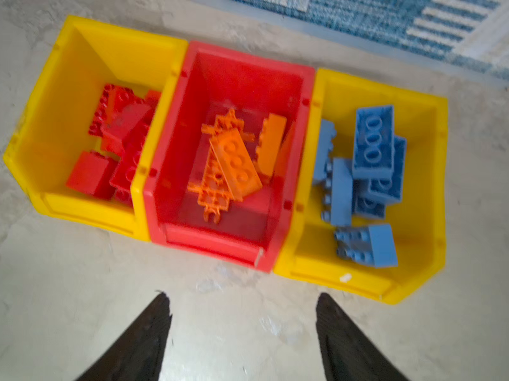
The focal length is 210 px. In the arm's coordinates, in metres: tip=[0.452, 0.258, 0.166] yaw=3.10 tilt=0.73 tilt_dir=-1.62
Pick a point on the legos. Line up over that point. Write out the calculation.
Legos: pixel (236, 165)
Spot straight below the gripper: (242, 275)
Error right in the picture ≈ -0.008 m
Error up in the picture ≈ 0.105 m
Picture right, in the arm's axes = (cos(yaw), sin(yaw)) = (cos(3.10), sin(3.10)) = (-0.999, 0.042)
Picture up, in the arm's axes = (-sin(yaw), cos(yaw)) = (-0.042, -0.999)
Move = error right × picture right + error up × picture up = -0.008 × (-0.999, 0.042) + 0.105 × (-0.042, -0.999) = (0.004, -0.105) m
New position = tip + move = (0.452, 0.258) + (0.004, -0.105) = (0.456, 0.153) m
Length of the move = √(0.004² + (-0.105)²) = 0.105 m
Already lined up (within 0.02 m)? 0.105 ≥ 0.02, so no
